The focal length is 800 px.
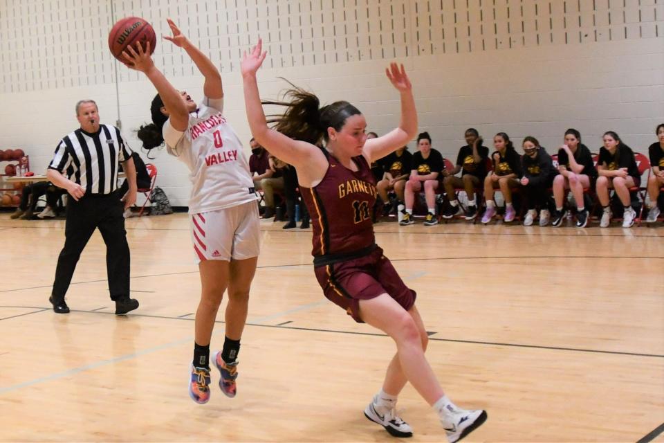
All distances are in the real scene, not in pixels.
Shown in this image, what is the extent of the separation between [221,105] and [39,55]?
13849mm

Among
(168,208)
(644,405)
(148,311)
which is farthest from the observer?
(168,208)

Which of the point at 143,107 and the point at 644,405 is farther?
the point at 143,107

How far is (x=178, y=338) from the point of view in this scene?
551 cm

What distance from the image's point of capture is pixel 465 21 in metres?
12.4

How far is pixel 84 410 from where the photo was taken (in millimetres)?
3994

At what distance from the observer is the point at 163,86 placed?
12.5ft

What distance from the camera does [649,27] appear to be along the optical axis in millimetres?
11172

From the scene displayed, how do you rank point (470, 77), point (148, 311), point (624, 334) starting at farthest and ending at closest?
point (470, 77), point (148, 311), point (624, 334)

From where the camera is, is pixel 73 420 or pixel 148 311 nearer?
pixel 73 420

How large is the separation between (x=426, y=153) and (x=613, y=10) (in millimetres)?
3318

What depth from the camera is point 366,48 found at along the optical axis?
43.5 feet

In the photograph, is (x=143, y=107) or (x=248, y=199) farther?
(x=143, y=107)

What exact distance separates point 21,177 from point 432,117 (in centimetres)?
824

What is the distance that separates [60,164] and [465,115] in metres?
7.63

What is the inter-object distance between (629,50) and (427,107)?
10.3 ft

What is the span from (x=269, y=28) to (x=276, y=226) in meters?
3.90

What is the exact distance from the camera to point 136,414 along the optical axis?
391 centimetres

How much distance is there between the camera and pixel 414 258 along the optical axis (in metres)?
8.69

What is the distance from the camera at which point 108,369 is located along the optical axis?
4781 mm

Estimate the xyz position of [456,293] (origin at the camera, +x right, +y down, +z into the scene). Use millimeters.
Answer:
(1039, 602, 6652)

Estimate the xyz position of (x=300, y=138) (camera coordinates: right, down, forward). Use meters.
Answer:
(-0.14, -0.38, 3.65)

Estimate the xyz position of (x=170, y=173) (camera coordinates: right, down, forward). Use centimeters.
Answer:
(-312, -93, 1542)
